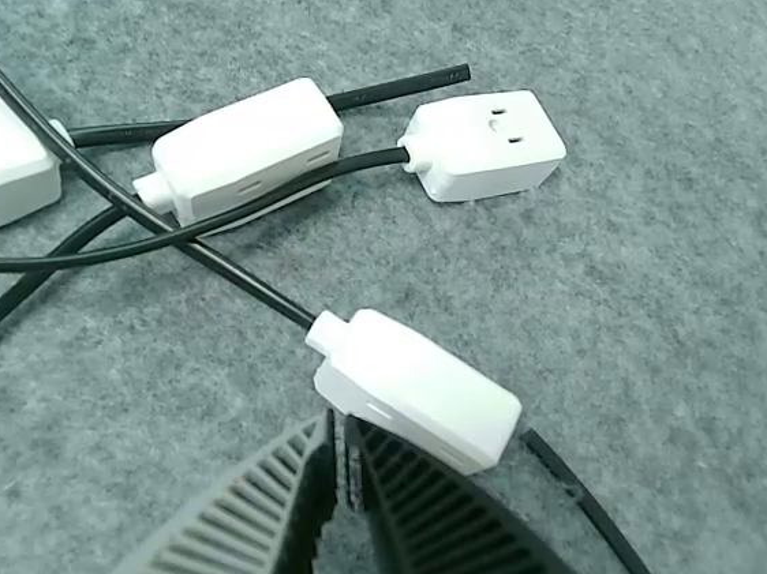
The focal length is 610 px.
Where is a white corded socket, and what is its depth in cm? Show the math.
Location: (239, 152)
Edge pixels: (140, 195), (334, 111)
Size in pixels = sqrt((334 - 140)^2 + (195 - 111)^2) = 211 px
True size: about 5.7 cm
Distance = focal length * true size / size in pixels = 610 * 5.7 / 211 = 16.5 cm
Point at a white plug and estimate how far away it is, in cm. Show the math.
Location: (485, 145)
Edge pixels: (473, 95), (490, 195)
Size in pixels = sqrt((490 - 473)^2 + (195 - 95)^2) = 101 px
True size: about 3.3 cm
Distance = focal length * true size / size in pixels = 610 * 3.3 / 101 = 19.9 cm
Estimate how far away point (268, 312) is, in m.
0.178
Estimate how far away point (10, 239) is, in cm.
16.5
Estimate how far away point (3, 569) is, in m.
0.138
